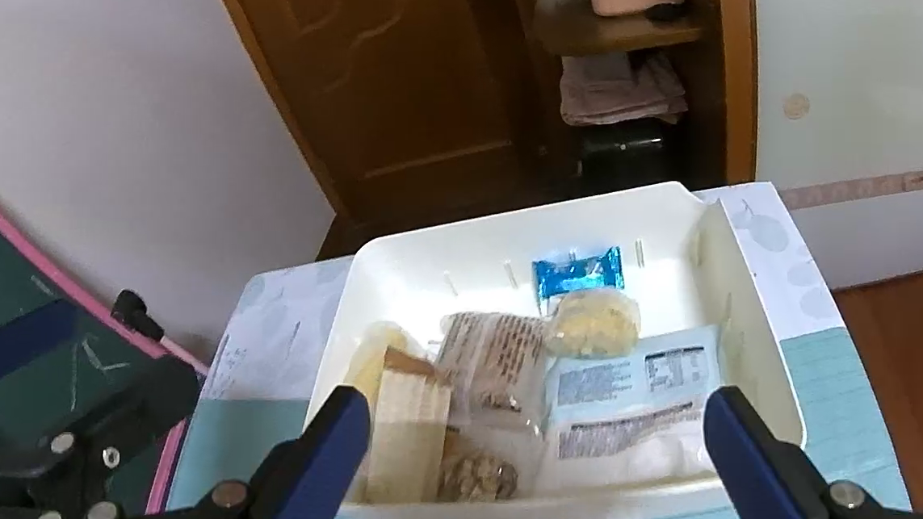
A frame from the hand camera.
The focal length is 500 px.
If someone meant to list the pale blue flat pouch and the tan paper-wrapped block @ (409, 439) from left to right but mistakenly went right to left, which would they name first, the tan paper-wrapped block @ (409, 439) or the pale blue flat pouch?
the pale blue flat pouch
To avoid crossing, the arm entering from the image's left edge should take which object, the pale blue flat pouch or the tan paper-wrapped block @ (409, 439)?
the tan paper-wrapped block
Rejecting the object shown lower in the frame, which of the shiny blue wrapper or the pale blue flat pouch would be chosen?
the shiny blue wrapper
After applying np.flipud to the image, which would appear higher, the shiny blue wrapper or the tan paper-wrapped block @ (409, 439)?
the tan paper-wrapped block
